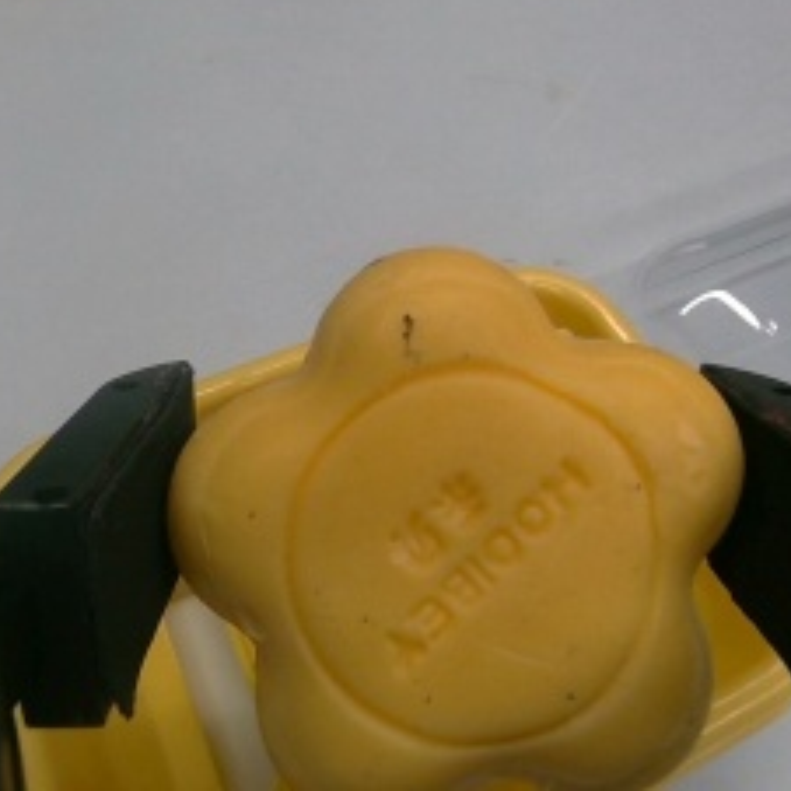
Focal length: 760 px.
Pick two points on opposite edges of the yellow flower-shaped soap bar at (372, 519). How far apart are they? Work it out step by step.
Physical size ≈ 5.4 cm
Endpoints: (173, 519), (726, 519)
Apparent size = 726 − 173 = 553 px
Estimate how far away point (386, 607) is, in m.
0.065
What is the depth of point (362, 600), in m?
0.065
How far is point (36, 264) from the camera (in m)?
0.198
